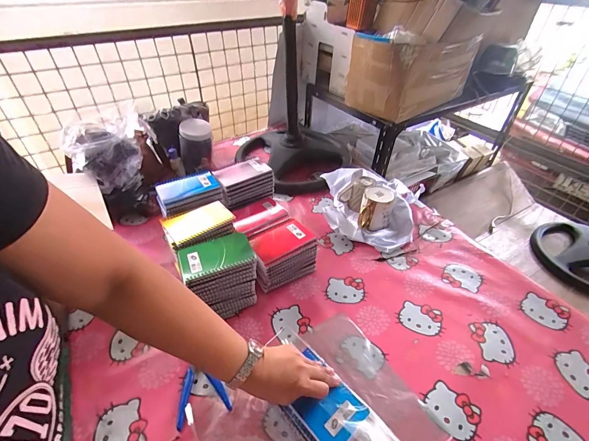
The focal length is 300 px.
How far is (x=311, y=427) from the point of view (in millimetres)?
425

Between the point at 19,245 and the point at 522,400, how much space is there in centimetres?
70.7

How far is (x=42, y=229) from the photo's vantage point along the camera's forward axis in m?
0.255

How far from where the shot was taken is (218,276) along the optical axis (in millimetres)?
542

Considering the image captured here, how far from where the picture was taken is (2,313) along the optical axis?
21.8cm

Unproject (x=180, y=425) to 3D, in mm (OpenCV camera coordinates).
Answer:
(-176, 317, 470)

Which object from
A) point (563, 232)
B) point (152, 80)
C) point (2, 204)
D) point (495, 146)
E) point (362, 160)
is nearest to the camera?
point (2, 204)

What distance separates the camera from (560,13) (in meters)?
1.221

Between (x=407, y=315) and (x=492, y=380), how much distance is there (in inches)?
6.69

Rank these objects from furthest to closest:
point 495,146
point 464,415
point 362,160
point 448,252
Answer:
point 495,146 → point 362,160 → point 448,252 → point 464,415

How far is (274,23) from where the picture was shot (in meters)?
1.047

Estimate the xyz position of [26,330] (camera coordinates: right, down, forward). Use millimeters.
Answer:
(-206, 85, 234)

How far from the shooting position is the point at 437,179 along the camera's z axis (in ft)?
4.144

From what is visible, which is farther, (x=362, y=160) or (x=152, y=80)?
(x=362, y=160)

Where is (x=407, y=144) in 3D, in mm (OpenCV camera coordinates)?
(473, -319, 1273)

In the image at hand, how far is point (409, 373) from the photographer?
53.3cm

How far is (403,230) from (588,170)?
113.2 centimetres

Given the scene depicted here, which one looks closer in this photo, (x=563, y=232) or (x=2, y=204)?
(x=2, y=204)

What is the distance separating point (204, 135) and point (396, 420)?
836 millimetres

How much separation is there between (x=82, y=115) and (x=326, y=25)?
80.0 cm

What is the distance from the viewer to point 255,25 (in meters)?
1.063

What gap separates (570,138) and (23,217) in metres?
2.052

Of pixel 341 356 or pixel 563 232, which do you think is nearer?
pixel 341 356
